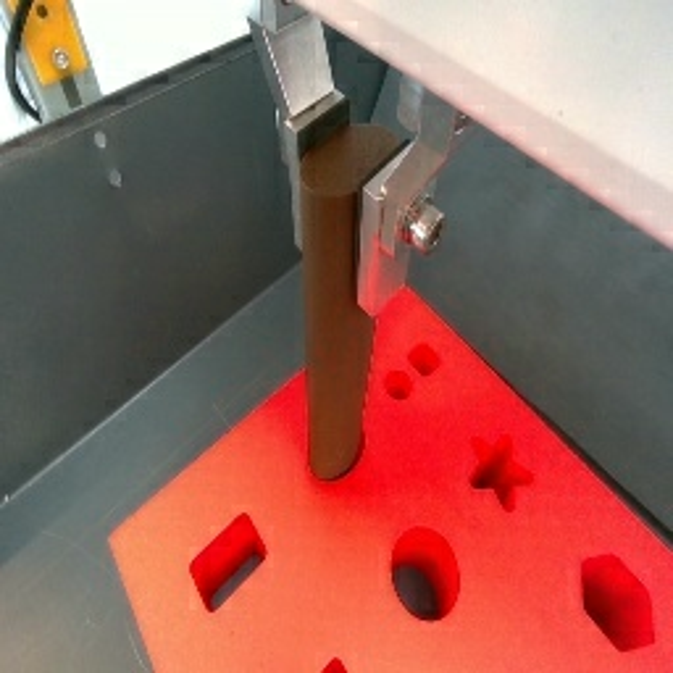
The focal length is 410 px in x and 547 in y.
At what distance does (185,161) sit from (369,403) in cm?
18.2

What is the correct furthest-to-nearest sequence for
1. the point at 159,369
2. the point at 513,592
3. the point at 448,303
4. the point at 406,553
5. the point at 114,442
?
the point at 448,303
the point at 159,369
the point at 114,442
the point at 406,553
the point at 513,592

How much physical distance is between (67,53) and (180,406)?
0.642 feet

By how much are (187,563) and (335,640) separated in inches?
3.13

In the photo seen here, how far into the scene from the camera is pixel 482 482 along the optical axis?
0.26 metres

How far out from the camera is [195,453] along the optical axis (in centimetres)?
29.4

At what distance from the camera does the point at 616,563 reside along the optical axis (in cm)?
21.5

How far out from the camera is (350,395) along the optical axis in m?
0.18

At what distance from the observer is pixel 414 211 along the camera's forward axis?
0.11 meters

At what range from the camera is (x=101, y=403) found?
30.1 centimetres

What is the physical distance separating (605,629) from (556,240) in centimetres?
19.3

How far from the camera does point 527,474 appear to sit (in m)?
0.24

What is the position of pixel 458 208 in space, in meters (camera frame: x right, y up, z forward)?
(0.109, 0.081, 0.345)

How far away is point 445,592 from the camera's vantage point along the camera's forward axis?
22.3 cm

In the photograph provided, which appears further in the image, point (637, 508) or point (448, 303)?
point (448, 303)

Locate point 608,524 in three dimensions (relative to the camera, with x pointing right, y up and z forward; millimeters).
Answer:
(153, -77, 222)

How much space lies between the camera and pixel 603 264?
0.29 metres

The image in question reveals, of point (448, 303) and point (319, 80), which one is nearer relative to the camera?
point (319, 80)

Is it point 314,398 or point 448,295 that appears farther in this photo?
point 448,295

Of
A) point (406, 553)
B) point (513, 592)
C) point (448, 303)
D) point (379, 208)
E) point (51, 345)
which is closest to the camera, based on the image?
point (379, 208)

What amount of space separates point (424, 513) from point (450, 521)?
1.4cm

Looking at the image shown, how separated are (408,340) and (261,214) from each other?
151mm

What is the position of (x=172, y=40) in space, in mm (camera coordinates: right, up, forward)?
(-156, 222, 406)
